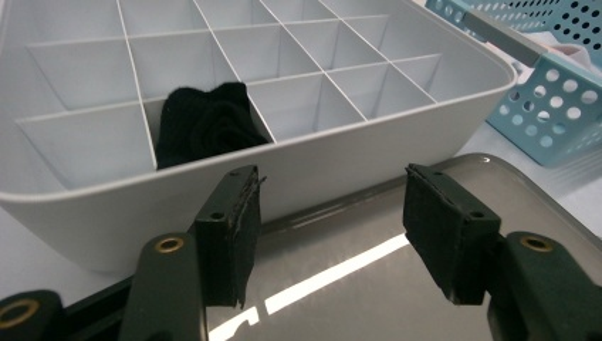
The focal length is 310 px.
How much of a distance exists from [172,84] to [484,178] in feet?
0.890

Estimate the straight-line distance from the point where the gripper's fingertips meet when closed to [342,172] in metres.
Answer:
0.076

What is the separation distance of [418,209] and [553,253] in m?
0.034

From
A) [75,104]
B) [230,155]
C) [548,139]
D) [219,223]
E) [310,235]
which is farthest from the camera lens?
[548,139]

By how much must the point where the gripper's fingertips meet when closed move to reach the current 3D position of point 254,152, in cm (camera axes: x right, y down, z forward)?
(-3.0, -1.5, 2.1)

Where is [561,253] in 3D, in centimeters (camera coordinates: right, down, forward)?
(5.4, 1.7, 6.3)

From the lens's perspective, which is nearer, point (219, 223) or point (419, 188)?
point (219, 223)

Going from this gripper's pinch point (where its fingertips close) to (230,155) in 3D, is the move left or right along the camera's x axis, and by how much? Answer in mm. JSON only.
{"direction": "left", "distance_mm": 40}

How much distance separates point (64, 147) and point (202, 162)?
0.351 feet

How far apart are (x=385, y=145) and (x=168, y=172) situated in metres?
0.121

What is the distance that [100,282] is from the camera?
0.164 meters

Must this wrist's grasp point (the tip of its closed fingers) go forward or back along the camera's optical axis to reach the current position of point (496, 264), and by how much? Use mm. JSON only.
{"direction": "back", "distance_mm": 43}

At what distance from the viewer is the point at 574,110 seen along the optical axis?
0.242m

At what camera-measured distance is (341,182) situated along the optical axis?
0.646 feet

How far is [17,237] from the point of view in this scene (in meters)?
0.174

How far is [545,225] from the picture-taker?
0.749 ft

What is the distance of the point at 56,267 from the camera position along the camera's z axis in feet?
0.545

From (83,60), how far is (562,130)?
14.73 inches

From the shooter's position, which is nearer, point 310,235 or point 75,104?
point 310,235

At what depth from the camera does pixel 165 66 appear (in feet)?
0.807

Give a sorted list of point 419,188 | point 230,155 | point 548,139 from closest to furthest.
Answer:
point 419,188, point 230,155, point 548,139

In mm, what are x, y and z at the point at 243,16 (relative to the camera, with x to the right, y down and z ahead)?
(-61, -162, 321)

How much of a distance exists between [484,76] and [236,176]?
0.232m

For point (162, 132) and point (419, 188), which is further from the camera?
point (162, 132)

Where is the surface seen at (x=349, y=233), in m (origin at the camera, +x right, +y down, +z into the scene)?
(0.032, 0.041, 0.203)

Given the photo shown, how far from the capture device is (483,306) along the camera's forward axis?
0.182 meters

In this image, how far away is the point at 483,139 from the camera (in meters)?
0.290
